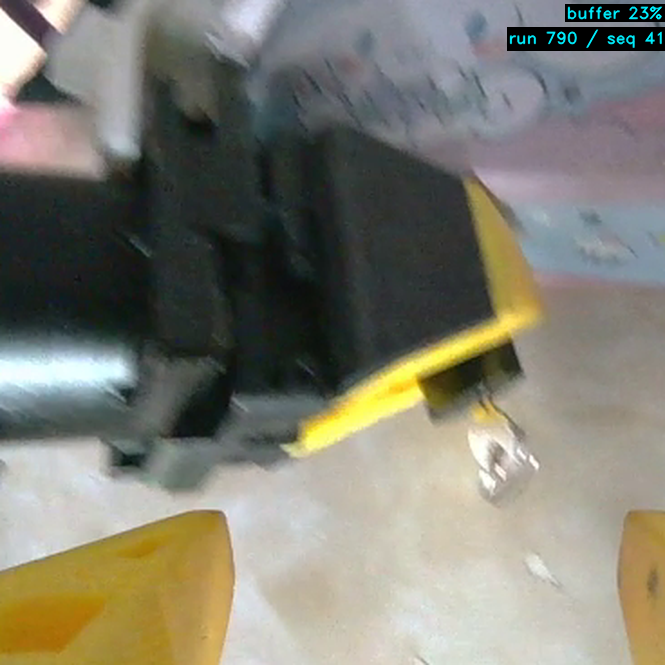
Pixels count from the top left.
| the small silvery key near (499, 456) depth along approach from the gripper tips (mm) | 102 |
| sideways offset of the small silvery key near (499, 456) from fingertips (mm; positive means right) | +23 |
